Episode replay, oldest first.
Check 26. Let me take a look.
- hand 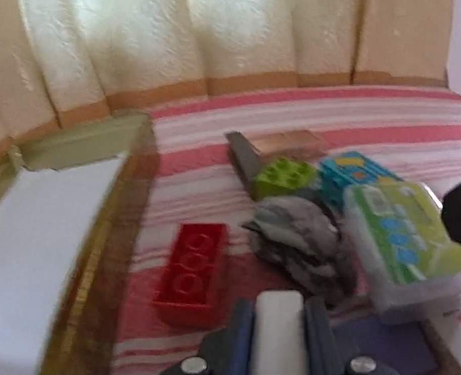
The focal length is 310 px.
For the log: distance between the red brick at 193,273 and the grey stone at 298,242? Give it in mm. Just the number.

59

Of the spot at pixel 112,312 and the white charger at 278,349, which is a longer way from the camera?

spot at pixel 112,312

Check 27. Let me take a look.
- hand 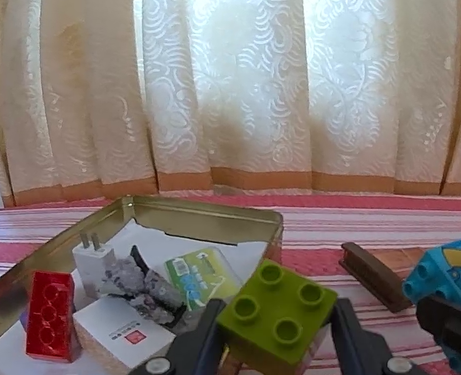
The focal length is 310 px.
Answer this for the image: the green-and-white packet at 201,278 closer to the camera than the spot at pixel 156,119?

yes

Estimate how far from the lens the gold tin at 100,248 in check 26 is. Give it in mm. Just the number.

156

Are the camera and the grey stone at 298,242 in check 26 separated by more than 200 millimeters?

no

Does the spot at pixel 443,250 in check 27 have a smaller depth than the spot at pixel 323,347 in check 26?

no

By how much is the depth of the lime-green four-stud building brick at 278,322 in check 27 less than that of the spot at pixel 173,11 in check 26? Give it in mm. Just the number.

302

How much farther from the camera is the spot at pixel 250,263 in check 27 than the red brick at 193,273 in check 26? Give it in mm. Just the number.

131

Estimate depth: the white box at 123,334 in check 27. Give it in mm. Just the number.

173

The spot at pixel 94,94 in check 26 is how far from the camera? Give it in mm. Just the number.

436

